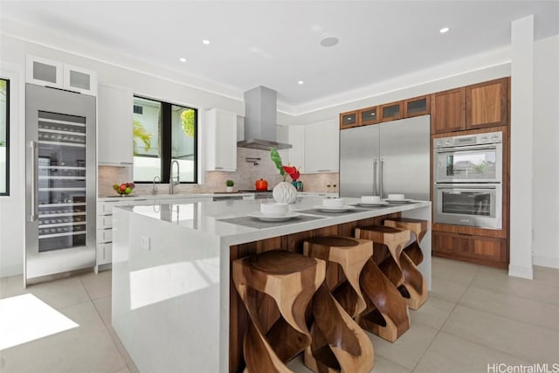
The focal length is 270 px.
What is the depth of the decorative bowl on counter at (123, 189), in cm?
362.7
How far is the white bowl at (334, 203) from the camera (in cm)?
177.0
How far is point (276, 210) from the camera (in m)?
1.30
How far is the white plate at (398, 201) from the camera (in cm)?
253.3
